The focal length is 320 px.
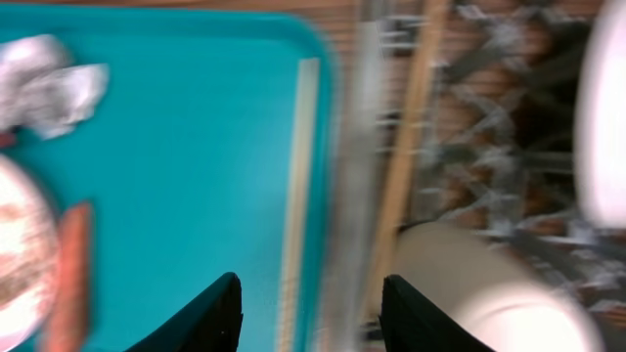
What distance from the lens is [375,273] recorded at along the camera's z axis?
0.23 meters

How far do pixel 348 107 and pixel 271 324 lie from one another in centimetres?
18.1

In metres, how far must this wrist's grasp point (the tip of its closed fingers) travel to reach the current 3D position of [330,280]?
0.15

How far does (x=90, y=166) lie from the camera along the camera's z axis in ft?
0.86

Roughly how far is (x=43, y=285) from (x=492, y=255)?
33.6 cm

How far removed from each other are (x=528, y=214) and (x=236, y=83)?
9.13 inches

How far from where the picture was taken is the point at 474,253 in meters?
0.15

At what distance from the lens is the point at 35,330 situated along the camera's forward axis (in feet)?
0.88

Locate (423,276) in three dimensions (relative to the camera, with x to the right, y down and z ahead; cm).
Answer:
(5.5, 4.9, 15.4)

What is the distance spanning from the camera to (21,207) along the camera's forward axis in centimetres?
25.9

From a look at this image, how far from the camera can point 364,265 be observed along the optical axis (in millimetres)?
232

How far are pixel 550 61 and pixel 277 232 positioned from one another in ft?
0.73

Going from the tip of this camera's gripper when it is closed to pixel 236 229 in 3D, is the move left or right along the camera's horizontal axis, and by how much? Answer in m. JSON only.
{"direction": "left", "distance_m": 0.059}

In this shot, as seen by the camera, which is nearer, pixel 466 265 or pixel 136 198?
pixel 466 265

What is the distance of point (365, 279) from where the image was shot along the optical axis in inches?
9.18

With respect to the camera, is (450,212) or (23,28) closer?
(450,212)

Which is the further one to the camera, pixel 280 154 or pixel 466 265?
pixel 280 154

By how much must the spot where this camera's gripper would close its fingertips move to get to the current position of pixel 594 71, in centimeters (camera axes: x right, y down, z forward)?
(11.4, -7.6, 3.2)

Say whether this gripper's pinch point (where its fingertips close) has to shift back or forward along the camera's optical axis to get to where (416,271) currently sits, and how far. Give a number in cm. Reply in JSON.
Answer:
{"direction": "forward", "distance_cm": 6.8}

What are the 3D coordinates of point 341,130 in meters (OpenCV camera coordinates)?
(0.023, -0.033, 0.234)

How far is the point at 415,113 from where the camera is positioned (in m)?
0.22

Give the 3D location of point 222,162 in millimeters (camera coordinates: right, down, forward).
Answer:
(-69, -9, 250)

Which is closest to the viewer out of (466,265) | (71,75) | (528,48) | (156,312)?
(466,265)

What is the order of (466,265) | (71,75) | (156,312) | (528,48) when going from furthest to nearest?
(156,312), (71,75), (528,48), (466,265)

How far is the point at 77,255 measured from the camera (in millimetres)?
254

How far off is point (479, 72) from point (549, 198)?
0.320 ft

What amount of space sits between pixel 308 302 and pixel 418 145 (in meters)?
0.14
